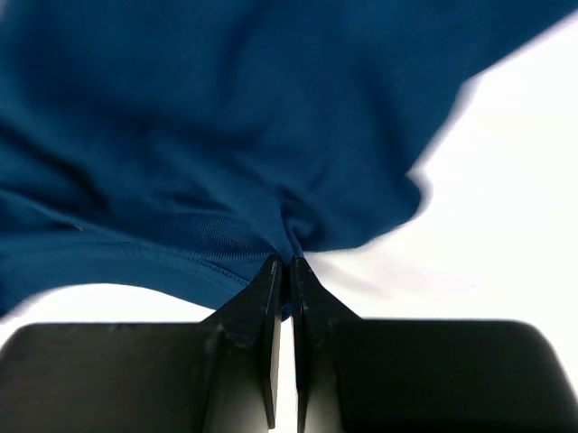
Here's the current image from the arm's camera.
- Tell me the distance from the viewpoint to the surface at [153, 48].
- The surface at [153, 48] sits 0.154 m from the camera.
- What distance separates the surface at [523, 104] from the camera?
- The surface at [523, 104] sits 0.161 m from the camera.
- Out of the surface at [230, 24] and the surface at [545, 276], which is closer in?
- Looking at the surface at [230, 24] and the surface at [545, 276], the camera sits closer to the surface at [230, 24].
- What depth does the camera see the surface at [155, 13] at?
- The distance between the lens and the surface at [155, 13] is 0.149 m.
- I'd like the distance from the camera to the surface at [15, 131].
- The distance from the camera to the surface at [15, 131] is 0.155 m.
